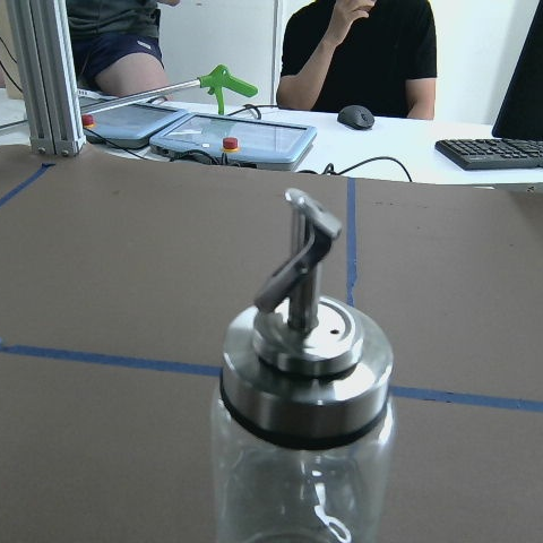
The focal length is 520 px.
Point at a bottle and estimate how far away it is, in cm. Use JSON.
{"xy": [303, 415], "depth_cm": 13.9}
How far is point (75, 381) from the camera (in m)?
0.365
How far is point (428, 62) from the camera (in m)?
1.528
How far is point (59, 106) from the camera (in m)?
0.676
